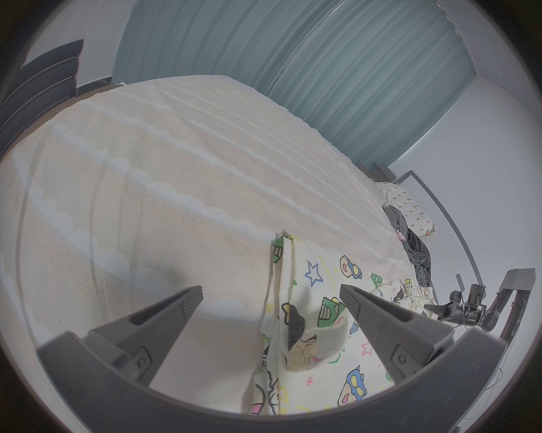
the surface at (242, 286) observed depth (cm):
10.9
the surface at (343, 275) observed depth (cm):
15.5
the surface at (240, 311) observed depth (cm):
9.6
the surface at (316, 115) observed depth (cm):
117.2
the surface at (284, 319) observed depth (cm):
9.9
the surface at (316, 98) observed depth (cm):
105.0
